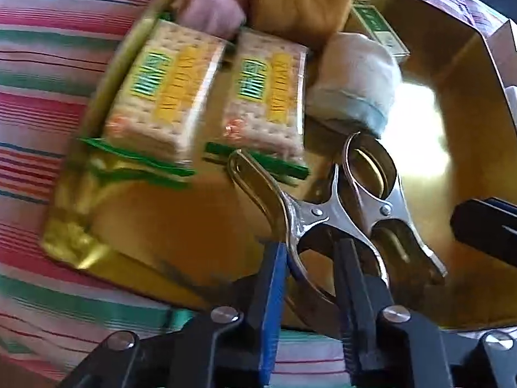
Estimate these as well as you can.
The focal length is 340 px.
(1) For the white sock roll to be deleted by the crop, which half of the frame should be trimmed off, right or left?
Options: left | right
Solution: right
(2) Relative to the metal clamp, does the tan block near (302, 0) belong to the background or the foreground of the shot?
Options: the background | the foreground
Solution: the background
(3) Suppose a depth sensor read the metal clamp as exactly as far away as the white sock roll, and the reading for the white sock roll was accurate. Was the reading for the metal clamp too low or too high?
Options: too high | too low
Solution: too high
(4) To retreat from the white sock roll, should a gripper at the image's centre head right or left in the picture?
Options: left | right
Solution: left
